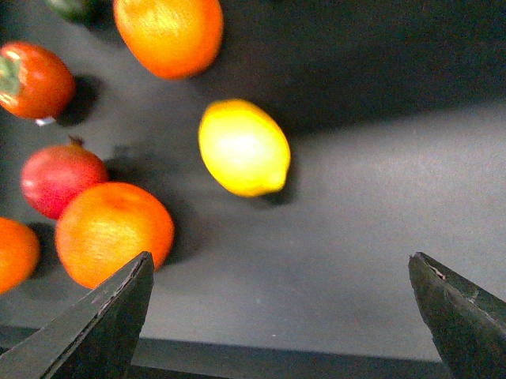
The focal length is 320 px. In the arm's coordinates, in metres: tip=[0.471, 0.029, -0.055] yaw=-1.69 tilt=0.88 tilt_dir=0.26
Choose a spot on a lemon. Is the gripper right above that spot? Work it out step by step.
Lemon: pixel (243, 147)
Where the gripper would land: (345, 275)
Error right in the image ≈ -0.056 m
Error up in the image ≈ 0.087 m
Image right, in the arm's axes = (cos(yaw), sin(yaw)) = (cos(-1.69), sin(-1.69)) = (-0.119, -0.993)
Image up, in the arm's axes = (-sin(yaw), cos(yaw)) = (0.993, -0.119)
Move = error right × image right + error up × image up = -0.056 × (-0.119, -0.993) + 0.087 × (0.993, -0.119) = (0.093, 0.045) m
New position = tip + move = (0.471, 0.029) + (0.093, 0.045) = (0.564, 0.074) m
Length of the move = √(0.093² + 0.045²) = 0.103 m
Lined up (within 0.02 m)? 0.103 ≥ 0.02, so no
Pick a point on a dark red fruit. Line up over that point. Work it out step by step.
Dark red fruit: pixel (62, 178)
Where the gripper would land: (345, 275)
Error right in the image ≈ -0.241 m
Error up in the image ≈ 0.085 m
Image right, in the arm's axes = (cos(yaw), sin(yaw)) = (cos(-1.69), sin(-1.69)) = (-0.119, -0.993)
Image up, in the arm's axes = (-sin(yaw), cos(yaw)) = (0.993, -0.119)
Move = error right × image right + error up × image up = -0.241 × (-0.119, -0.993) + 0.085 × (0.993, -0.119) = (0.113, 0.229) m
New position = tip + move = (0.471, 0.029) + (0.113, 0.229) = (0.584, 0.258) m
Length of the move = √(0.113² + 0.229²) = 0.255 m
Lined up before the move (within 0.02 m)? 0.255 ≥ 0.02, so no
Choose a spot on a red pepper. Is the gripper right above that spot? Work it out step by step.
Red pepper: pixel (32, 79)
Where the gripper would land: (345, 275)
Error right in the image ≈ -0.311 m
Error up in the image ≈ 0.206 m
Image right, in the arm's axes = (cos(yaw), sin(yaw)) = (cos(-1.69), sin(-1.69)) = (-0.119, -0.993)
Image up, in the arm's axes = (-sin(yaw), cos(yaw)) = (0.993, -0.119)
Move = error right × image right + error up × image up = -0.311 × (-0.119, -0.993) + 0.206 × (0.993, -0.119) = (0.242, 0.284) m
New position = tip + move = (0.471, 0.029) + (0.242, 0.284) = (0.713, 0.313) m
Length of the move = √(0.242² + 0.284²) = 0.373 m
Lined up (within 0.02 m)? 0.373 ≥ 0.02, so no
